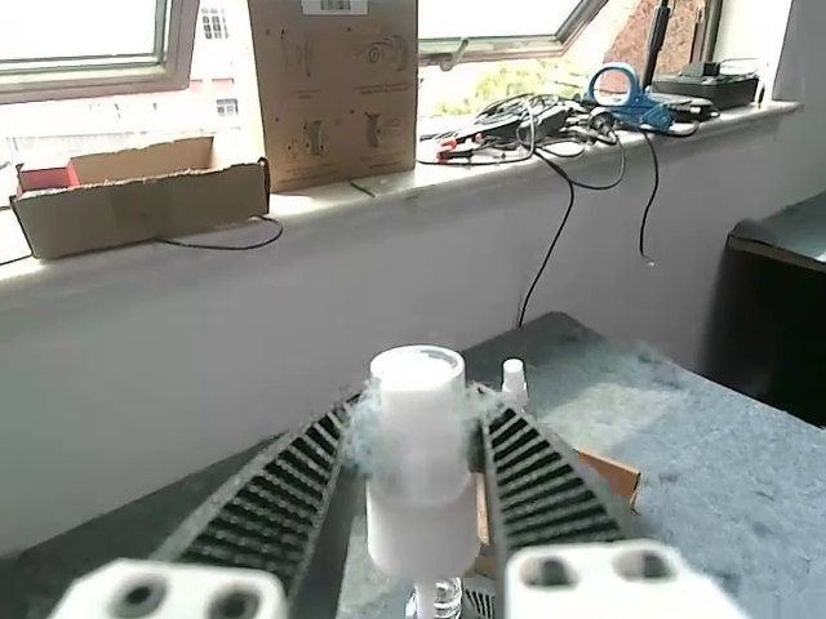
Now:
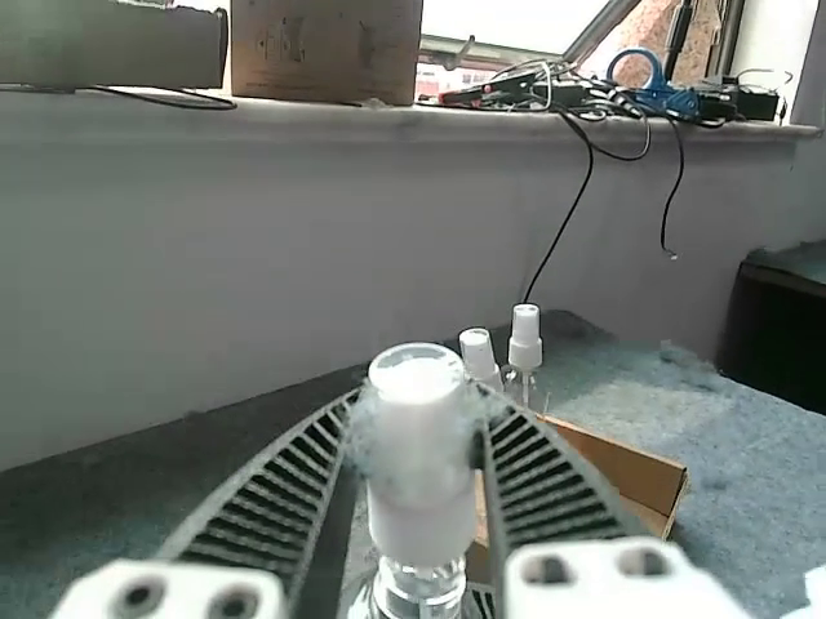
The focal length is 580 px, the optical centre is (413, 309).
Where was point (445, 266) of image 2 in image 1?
[451, 297]
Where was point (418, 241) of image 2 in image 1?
[427, 283]
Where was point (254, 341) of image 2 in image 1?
[303, 384]
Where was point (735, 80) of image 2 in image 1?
[716, 66]
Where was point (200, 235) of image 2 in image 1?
[258, 315]
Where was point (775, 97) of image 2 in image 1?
[753, 80]
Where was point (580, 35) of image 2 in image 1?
[568, 17]
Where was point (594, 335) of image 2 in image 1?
[584, 340]
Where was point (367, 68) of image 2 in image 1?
[375, 152]
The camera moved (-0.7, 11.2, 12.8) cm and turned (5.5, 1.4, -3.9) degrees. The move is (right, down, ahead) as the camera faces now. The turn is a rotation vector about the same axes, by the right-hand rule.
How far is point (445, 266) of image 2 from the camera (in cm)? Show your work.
Match in image 1: (451, 297)
Lens distortion: small
With the camera's turn undone = (451, 297) rotated by (-5.5, -1.4, 3.9) degrees = (436, 355)
Shift in y = 355 - 266 = 89 px
Pixels from centre = 355 - 309 = 46 px
Depth = (focal length * move down - pixels from centre * move ahead) / shift = (580 * 11.2 - 46 * 12.8) / 89 = (6496 - 588.8) / 89 = 5907.2 / 89 = 66.4 cm
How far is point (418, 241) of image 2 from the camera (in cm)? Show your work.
Match in image 1: (427, 283)
Lens distortion: small
With the camera's turn undone = (427, 283) rotated by (-5.5, -1.4, 3.9) degrees = (413, 339)
Shift in y = 339 - 241 = 98 px
Pixels from centre = 339 - 309 = 30 px
Depth = (focal length * move down - pixels from centre * move ahead) / shift = (580 * 11.2 - 30 * 12.8) / 98 = (6496 - 384) / 98 = 6112 / 98 = 62.4 cm
